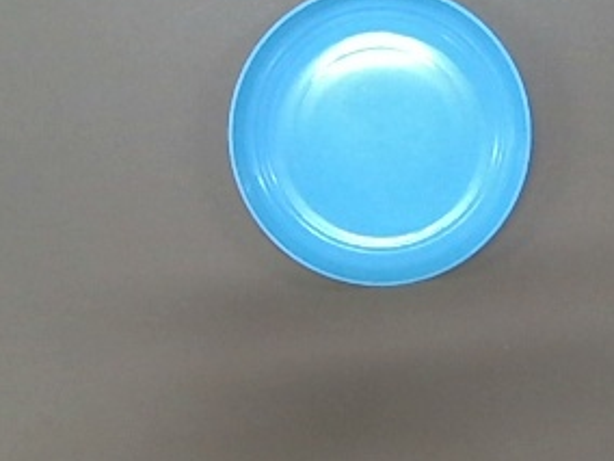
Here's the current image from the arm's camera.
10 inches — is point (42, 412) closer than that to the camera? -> nope
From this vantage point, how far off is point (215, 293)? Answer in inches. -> I'd say 23.6 inches.
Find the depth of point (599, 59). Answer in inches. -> 21.5 inches or so.
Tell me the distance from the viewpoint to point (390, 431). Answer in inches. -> The depth is 23.8 inches.
